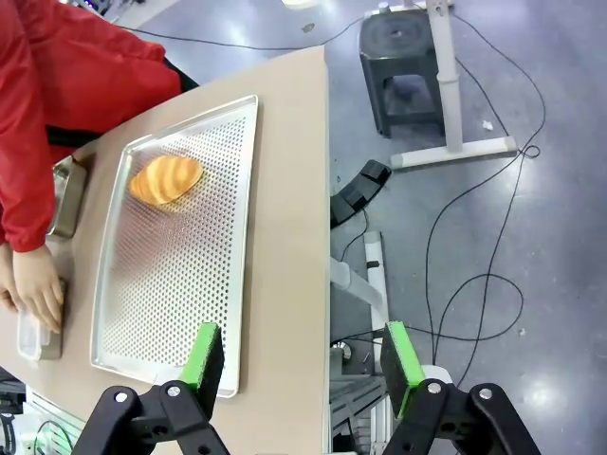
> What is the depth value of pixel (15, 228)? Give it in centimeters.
42.6
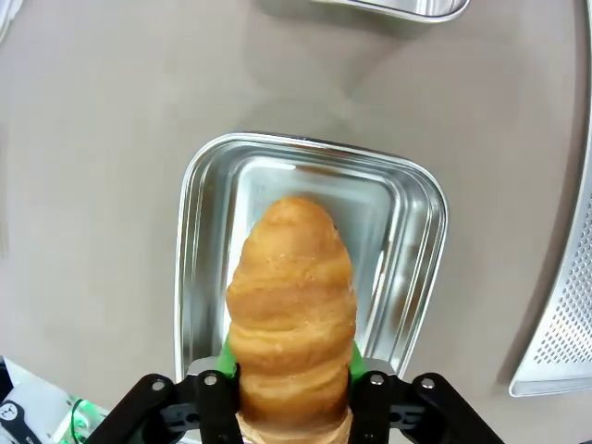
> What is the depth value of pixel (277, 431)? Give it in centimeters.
9.9
